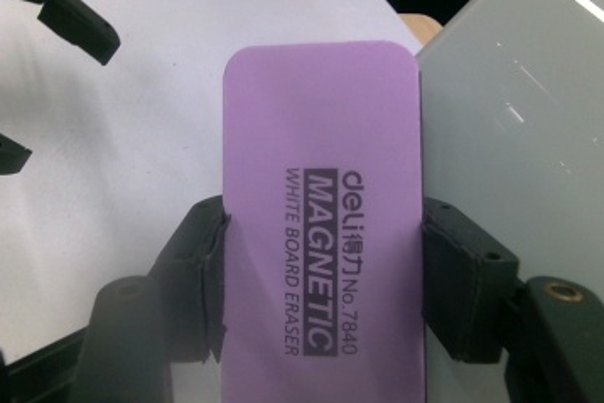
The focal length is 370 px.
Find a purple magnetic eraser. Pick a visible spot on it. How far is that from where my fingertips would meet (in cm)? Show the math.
Where the fingertips would meet: pixel (314, 228), depth ≈ 11.2 cm
Purple magnetic eraser: pixel (324, 324), depth ≈ 8.7 cm
Ahead = object depth - fingertip depth = 8.7 - 11.2 = -2.5 cm
Right of the fingertips ≈ 0.0 cm
Down from the fingertips ≈ 2.1 cm
Total distance = √(ahead² + right² + down²) = √((-2.5)² + 0.0² + 2.1²) = 3.3 cm
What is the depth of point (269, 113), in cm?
9.1
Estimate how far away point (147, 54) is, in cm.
29.1
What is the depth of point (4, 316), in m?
0.175
